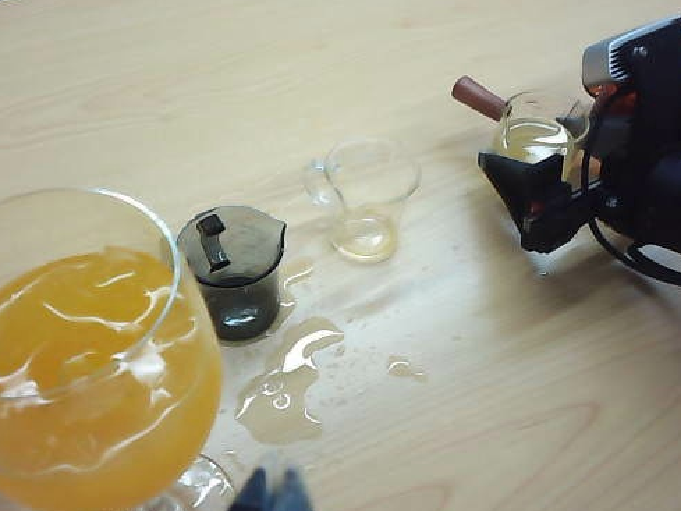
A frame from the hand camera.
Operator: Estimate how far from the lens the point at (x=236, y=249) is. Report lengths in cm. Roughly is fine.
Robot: ~39 cm
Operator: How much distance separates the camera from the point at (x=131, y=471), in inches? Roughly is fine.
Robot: ~7 in
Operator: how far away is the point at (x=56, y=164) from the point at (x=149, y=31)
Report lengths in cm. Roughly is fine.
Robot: ~18 cm
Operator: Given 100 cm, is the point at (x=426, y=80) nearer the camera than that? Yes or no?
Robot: yes
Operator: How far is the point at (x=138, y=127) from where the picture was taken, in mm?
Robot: ~494 mm
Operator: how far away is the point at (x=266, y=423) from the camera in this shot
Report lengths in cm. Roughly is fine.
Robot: ~35 cm
